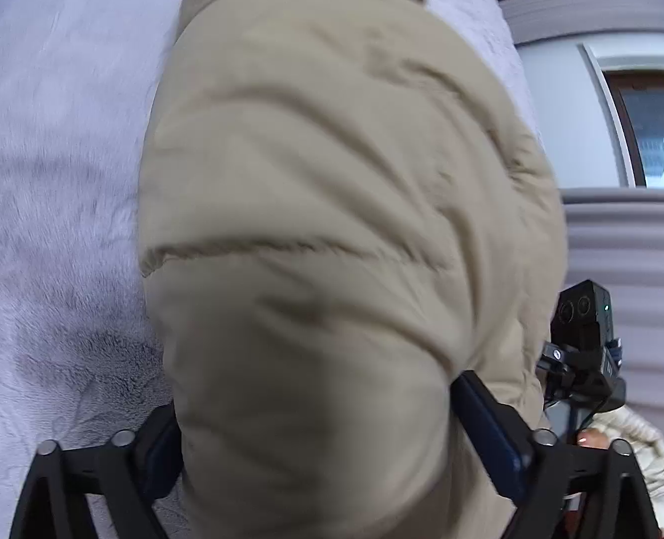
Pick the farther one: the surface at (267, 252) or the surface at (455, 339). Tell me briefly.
the surface at (455, 339)
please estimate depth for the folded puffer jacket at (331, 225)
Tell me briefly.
About 8.2 centimeters from the camera.
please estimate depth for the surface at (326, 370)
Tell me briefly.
Estimated at 7.7 centimeters.
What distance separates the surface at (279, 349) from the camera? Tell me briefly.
I'd say 7.5 centimeters.
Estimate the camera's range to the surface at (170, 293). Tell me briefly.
Depth: 8.1 centimeters.
